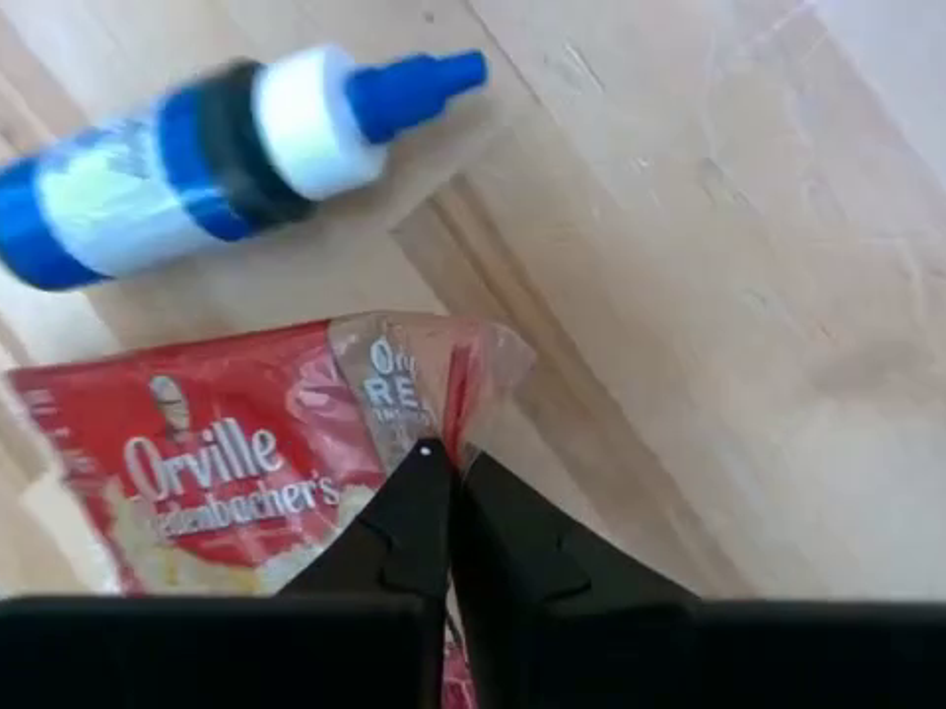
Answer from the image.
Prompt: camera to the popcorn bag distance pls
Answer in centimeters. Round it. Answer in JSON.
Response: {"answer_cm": 15}

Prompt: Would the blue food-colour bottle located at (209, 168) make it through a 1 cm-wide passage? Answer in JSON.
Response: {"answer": false}

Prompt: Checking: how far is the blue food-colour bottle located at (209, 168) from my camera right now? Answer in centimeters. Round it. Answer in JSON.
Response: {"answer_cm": 12}

